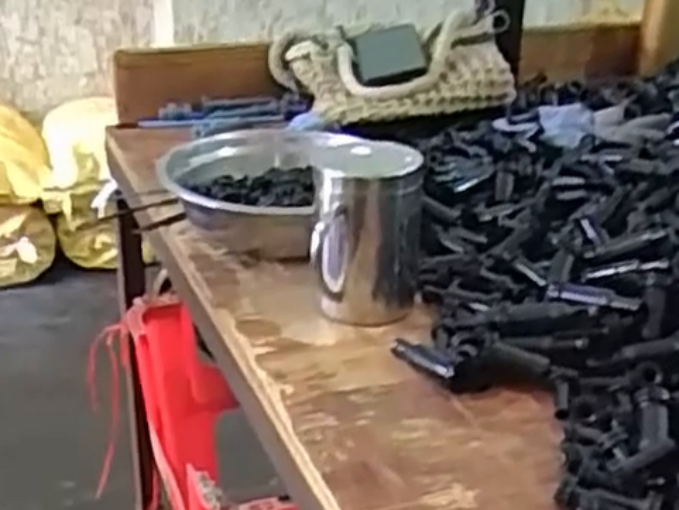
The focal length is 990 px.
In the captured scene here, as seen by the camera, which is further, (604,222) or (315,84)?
(315,84)

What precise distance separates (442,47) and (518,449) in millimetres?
658

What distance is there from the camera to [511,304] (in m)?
0.69

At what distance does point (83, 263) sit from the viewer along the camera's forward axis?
2.44m

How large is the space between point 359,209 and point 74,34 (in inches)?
80.65

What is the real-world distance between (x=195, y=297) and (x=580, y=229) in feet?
1.05

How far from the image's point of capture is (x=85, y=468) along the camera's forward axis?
1693mm

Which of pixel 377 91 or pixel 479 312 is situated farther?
pixel 377 91

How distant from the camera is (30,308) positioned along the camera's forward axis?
218.6 centimetres

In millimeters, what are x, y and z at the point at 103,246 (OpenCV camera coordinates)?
(-578, -21, 2392)

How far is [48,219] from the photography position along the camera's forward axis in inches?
90.03

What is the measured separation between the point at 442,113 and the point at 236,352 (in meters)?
0.49

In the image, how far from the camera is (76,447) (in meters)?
1.70

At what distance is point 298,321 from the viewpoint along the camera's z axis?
2.405ft

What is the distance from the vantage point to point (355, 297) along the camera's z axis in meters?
0.75

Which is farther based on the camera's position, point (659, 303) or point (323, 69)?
point (323, 69)

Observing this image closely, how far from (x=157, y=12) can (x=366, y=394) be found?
2.30 m

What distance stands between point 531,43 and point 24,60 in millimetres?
1707

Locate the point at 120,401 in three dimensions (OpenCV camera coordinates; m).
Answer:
(-0.295, 0.198, 1.307)

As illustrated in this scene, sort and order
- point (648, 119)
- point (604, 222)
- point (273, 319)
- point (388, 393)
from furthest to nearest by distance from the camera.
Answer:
point (648, 119) > point (604, 222) > point (273, 319) > point (388, 393)

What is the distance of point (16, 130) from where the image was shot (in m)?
2.61

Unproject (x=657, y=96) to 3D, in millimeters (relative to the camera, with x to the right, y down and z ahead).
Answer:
(315, -156, 1025)

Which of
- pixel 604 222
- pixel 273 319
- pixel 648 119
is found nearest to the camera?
pixel 273 319
